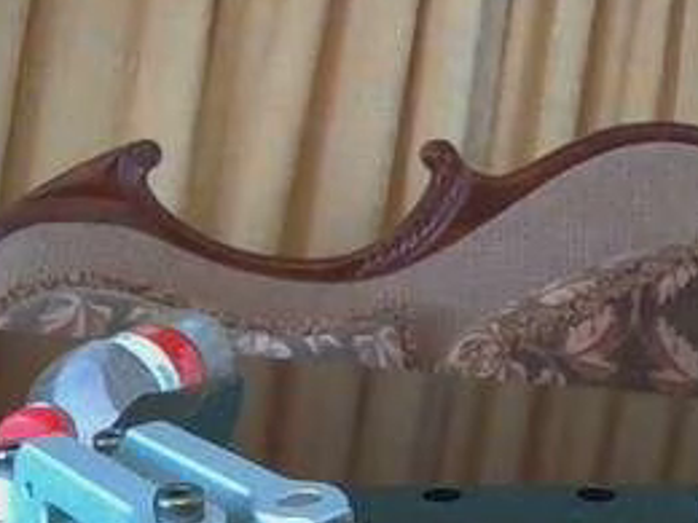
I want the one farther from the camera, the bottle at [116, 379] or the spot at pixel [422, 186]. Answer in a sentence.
I'd go with the spot at pixel [422, 186].
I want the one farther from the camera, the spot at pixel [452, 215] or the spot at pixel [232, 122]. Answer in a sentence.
I'd go with the spot at pixel [232, 122].
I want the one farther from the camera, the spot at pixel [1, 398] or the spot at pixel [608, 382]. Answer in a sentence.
I'd go with the spot at pixel [608, 382].
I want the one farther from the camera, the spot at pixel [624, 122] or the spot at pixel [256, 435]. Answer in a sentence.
I'd go with the spot at pixel [624, 122].
